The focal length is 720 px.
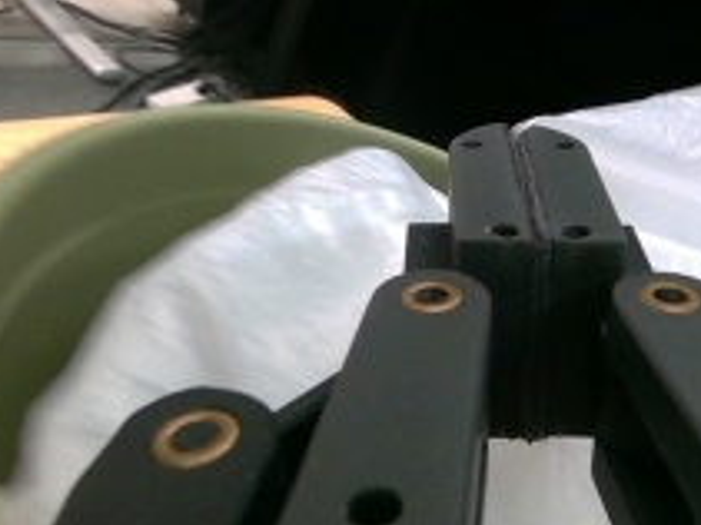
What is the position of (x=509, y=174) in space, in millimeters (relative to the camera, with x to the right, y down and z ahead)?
(23, -13, 101)

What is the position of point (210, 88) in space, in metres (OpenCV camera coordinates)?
(-0.364, -0.470, 1.982)

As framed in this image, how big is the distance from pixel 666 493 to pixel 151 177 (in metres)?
0.188

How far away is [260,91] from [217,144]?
64.65 inches

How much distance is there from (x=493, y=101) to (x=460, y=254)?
1.448 m

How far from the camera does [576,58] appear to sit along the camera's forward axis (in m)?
1.301

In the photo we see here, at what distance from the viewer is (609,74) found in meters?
1.255

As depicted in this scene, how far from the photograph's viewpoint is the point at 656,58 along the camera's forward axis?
117.9cm

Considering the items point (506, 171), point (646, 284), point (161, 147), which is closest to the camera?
point (646, 284)

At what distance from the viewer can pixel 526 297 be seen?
0.283 feet

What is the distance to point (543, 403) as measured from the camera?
9.1 centimetres

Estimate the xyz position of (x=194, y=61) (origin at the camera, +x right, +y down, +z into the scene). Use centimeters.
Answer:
(-42.4, -56.1, 205.9)

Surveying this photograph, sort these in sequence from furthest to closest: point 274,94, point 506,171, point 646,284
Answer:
point 274,94, point 506,171, point 646,284

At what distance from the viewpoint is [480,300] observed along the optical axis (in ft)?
0.252

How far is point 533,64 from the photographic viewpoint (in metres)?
1.375

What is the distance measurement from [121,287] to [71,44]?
6.185 ft

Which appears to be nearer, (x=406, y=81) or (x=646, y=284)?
(x=646, y=284)

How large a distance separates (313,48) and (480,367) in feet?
5.620

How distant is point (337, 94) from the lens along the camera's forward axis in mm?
1779

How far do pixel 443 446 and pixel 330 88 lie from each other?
1767 mm

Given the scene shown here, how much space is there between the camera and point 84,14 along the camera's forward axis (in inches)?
82.82

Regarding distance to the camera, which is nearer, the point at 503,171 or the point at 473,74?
the point at 503,171

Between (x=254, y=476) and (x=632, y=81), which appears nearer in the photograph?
(x=254, y=476)
